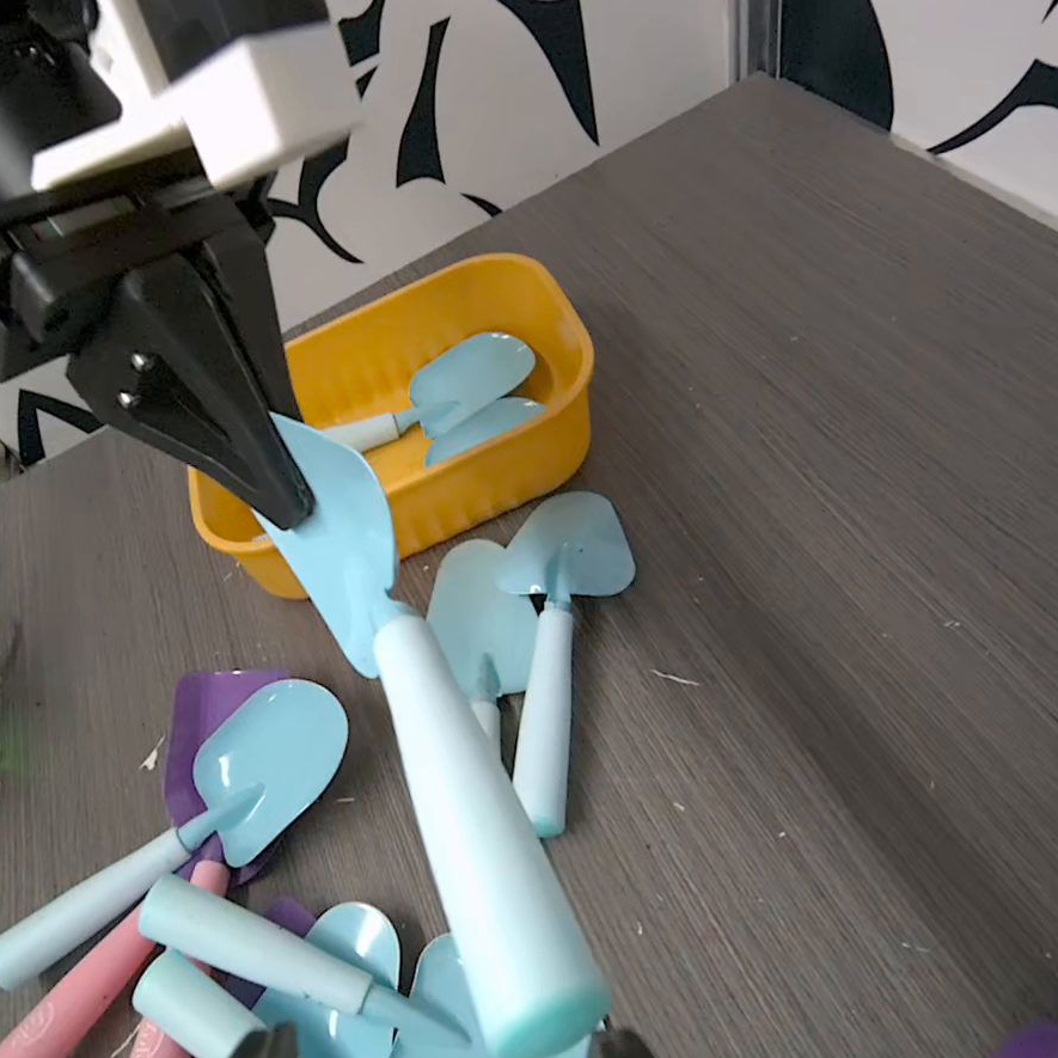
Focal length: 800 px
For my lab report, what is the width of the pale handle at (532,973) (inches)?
It's about 0.8 inches across.
